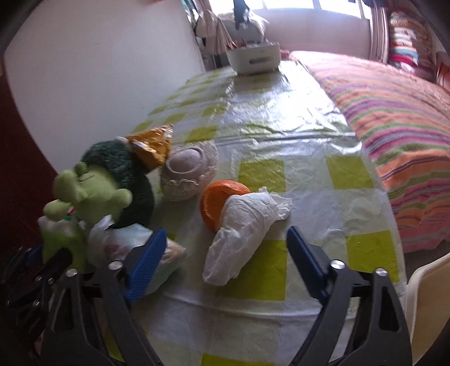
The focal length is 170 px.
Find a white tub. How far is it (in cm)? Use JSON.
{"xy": [253, 58], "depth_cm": 49.9}
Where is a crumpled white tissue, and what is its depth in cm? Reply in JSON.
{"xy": [245, 234], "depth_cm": 11.7}
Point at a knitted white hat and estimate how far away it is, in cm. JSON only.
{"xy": [188, 171], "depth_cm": 18.5}
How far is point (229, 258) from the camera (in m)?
0.11
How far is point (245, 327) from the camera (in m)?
0.10
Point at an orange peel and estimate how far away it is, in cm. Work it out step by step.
Location: (219, 197)
Edges: (203, 218), (236, 181)
Apparent size = √((236 - 203)² + (218 - 181)²) = 50 px
Real size ≈ 4.6 cm
Depth = focal length · real size / apparent size = 170 · 4.6 / 50 = 15.6 cm
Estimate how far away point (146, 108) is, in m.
0.74
